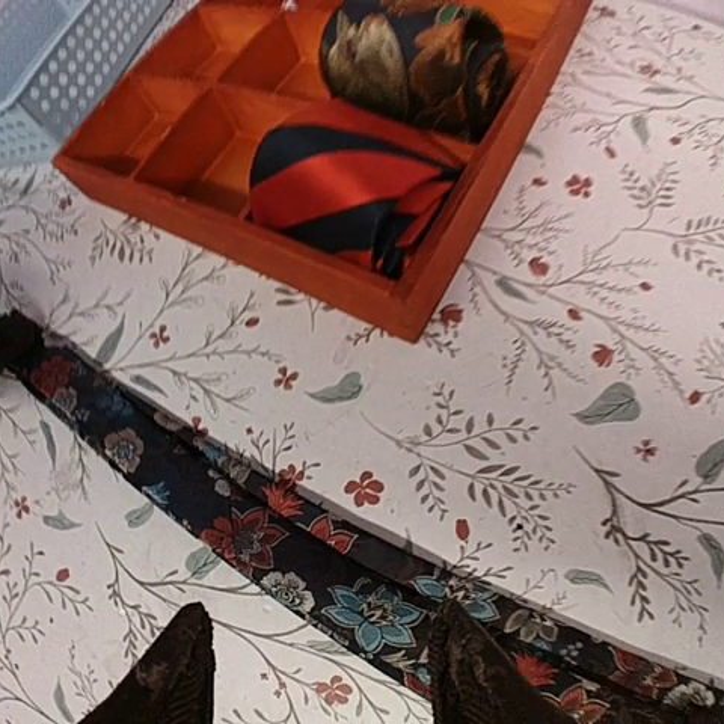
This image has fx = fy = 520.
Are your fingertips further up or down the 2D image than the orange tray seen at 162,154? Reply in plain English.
The fingertips are further down in the 2D image.
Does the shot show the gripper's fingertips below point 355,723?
No.
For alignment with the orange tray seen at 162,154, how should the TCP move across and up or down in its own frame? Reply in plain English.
Approximately 8.9 cm to the left and 7.7 cm up.
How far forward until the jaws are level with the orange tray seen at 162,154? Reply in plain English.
24.2 cm from the fingertips.
